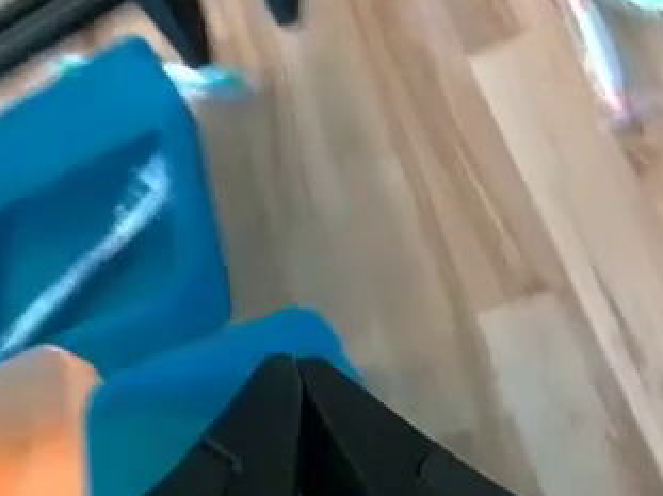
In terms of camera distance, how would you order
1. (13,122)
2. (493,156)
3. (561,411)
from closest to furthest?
(561,411) < (493,156) < (13,122)

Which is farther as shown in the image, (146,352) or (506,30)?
(506,30)

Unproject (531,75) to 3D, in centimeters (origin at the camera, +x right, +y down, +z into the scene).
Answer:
(10.1, -8.9, 37.9)

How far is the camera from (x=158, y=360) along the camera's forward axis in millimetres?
313

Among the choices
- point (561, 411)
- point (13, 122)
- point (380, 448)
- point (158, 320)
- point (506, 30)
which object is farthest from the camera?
point (13, 122)

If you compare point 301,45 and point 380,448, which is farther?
point 301,45

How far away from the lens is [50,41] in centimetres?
55.7

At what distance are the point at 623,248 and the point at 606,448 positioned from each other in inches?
3.50

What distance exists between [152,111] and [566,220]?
27.1 cm

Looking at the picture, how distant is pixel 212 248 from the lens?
0.371m

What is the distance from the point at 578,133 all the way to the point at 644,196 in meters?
0.046

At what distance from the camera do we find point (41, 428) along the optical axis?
391 millimetres

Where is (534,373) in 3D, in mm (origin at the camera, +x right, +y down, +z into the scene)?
(86, 55, 313)

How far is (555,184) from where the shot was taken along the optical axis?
349mm

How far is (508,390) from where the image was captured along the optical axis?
314 mm

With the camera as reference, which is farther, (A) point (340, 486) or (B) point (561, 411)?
(B) point (561, 411)

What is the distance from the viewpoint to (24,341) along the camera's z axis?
1.378ft

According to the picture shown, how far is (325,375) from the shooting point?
98 millimetres

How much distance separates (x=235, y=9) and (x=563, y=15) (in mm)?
220

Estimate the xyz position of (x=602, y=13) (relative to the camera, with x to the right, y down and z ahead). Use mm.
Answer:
(136, -119, 380)

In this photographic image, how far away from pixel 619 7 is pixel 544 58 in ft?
0.140

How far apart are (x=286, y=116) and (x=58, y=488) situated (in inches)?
10.22

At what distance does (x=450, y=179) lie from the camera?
369mm
